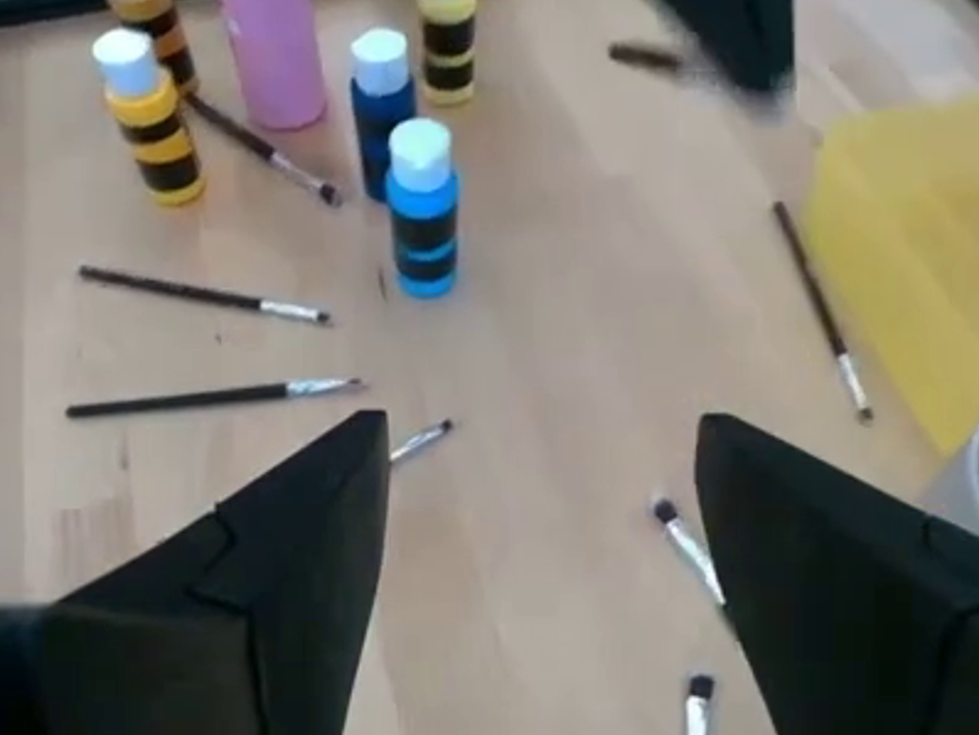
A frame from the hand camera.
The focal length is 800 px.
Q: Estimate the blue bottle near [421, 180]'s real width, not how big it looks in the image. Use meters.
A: 0.031 m.
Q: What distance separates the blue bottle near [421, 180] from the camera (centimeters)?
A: 36.0 cm.
